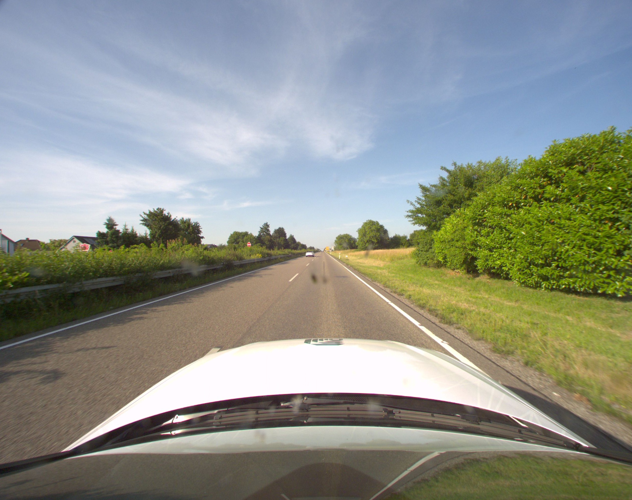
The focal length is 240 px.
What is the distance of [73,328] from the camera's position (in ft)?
16.0

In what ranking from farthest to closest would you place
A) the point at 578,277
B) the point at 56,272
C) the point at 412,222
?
the point at 412,222 → the point at 578,277 → the point at 56,272

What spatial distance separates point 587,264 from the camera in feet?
19.4

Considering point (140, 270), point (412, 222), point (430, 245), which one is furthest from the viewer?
point (412, 222)

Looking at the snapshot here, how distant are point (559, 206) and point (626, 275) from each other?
7.24 ft

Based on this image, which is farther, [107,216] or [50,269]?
[107,216]

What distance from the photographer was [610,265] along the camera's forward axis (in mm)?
5624

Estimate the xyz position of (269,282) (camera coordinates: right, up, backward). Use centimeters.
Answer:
(-247, -162, -1153)

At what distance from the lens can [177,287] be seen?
9588 mm

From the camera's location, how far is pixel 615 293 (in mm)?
5823

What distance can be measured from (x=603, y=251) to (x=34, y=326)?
503 inches

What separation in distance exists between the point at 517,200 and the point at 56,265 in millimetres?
13543

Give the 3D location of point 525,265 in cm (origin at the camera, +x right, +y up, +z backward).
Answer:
(666, -52, -769)

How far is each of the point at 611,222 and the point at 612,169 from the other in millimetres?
1304

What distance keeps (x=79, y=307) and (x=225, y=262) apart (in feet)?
31.1

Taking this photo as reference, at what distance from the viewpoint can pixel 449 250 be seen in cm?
1129

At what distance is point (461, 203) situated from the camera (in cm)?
1572

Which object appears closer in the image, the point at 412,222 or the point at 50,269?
the point at 50,269

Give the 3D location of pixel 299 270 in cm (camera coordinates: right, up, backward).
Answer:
(-162, -166, -1786)

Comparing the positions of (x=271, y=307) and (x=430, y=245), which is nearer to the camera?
(x=271, y=307)

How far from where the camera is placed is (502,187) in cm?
1005

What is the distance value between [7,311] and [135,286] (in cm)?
301

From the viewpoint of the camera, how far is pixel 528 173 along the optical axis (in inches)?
301
